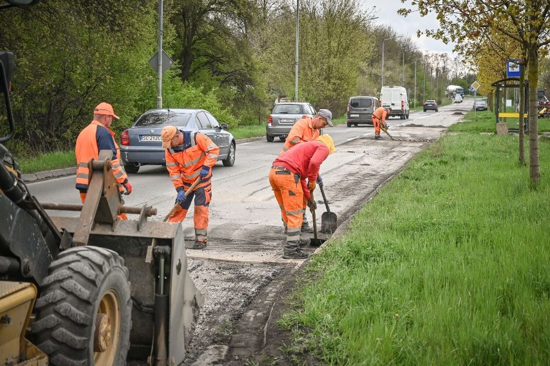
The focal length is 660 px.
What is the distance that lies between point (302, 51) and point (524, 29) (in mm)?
38476

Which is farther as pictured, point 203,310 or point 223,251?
point 223,251

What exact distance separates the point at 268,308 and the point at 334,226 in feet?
11.8

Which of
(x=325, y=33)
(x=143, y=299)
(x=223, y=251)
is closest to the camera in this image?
(x=143, y=299)

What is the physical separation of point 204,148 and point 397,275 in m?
3.51

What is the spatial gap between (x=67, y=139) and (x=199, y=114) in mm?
5474

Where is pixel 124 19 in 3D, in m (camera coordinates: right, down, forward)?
(-3.72, -4.05, 16.23)

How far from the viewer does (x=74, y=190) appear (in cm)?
1268

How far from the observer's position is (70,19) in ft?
51.5

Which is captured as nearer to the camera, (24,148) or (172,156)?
(172,156)

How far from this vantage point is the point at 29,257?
125 inches

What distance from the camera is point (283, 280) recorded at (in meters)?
6.26

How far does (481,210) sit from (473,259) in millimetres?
2883

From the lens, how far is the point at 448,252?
6.14 metres

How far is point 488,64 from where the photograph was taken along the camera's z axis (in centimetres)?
3000

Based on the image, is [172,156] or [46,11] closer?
[172,156]

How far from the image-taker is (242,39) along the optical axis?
112ft

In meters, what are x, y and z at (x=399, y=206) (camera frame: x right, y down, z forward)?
(1.79, 0.34, 9.45)

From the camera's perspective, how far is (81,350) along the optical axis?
3.11m

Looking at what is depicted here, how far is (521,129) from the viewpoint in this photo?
1412 centimetres

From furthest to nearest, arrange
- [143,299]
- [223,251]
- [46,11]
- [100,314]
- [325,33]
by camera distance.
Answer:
[325,33], [46,11], [223,251], [143,299], [100,314]

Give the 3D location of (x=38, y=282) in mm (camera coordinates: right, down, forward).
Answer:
(-1164, 489, 3238)

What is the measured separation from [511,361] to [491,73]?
108 ft
